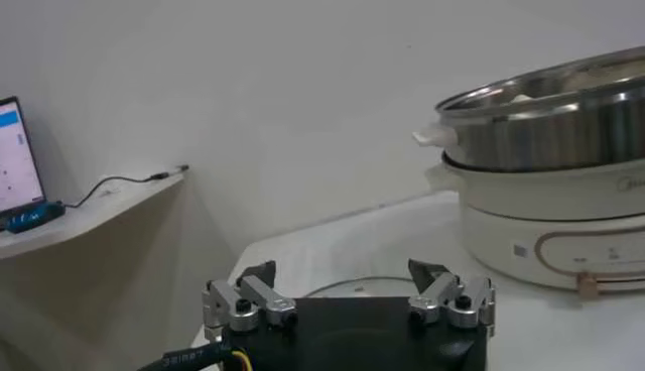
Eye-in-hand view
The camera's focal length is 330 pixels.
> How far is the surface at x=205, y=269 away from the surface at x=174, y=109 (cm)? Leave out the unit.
39.4
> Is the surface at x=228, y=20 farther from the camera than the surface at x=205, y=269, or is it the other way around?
surface at x=205, y=269
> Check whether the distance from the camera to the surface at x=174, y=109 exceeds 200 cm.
No.
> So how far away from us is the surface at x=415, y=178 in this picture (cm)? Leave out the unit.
75.1
